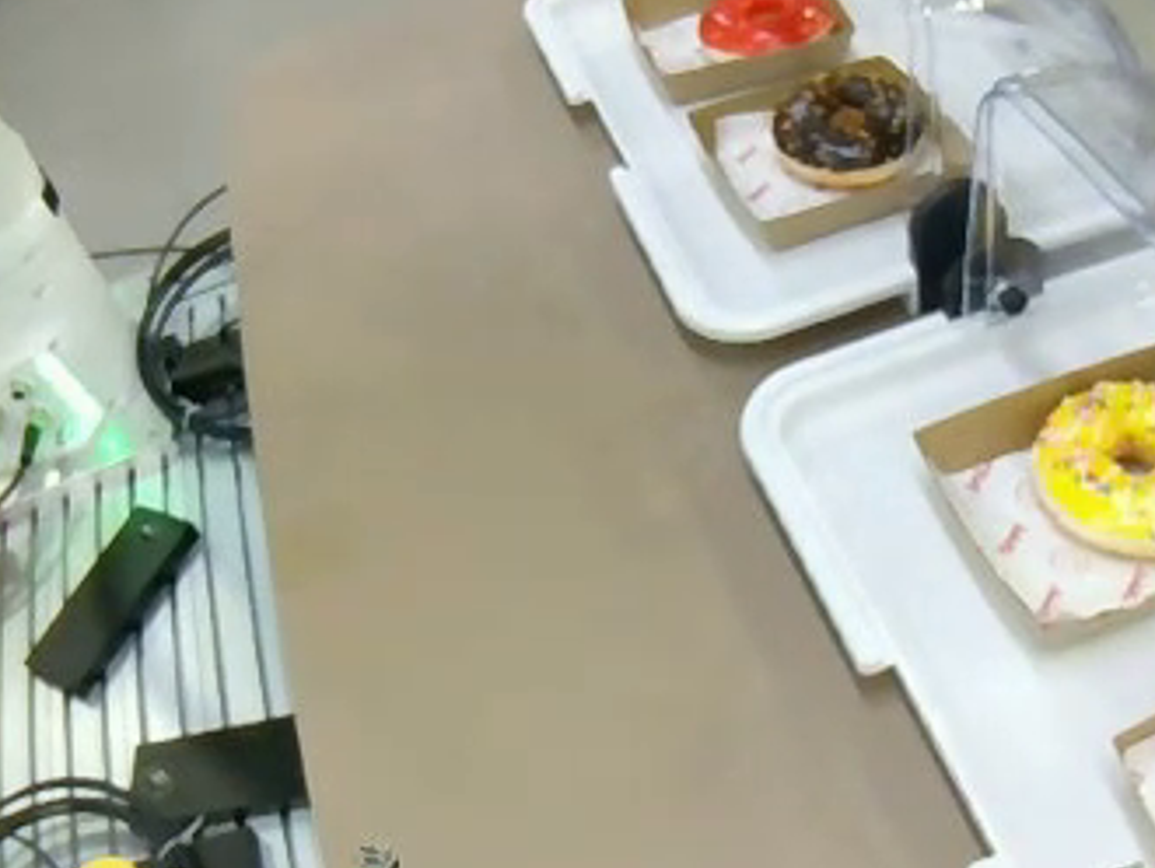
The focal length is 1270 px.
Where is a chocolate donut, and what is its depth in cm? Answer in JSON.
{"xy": [848, 131], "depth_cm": 75.2}
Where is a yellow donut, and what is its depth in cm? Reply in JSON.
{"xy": [1135, 463], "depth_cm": 57.2}
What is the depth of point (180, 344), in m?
0.955
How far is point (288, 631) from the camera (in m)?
0.625
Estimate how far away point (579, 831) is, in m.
0.536
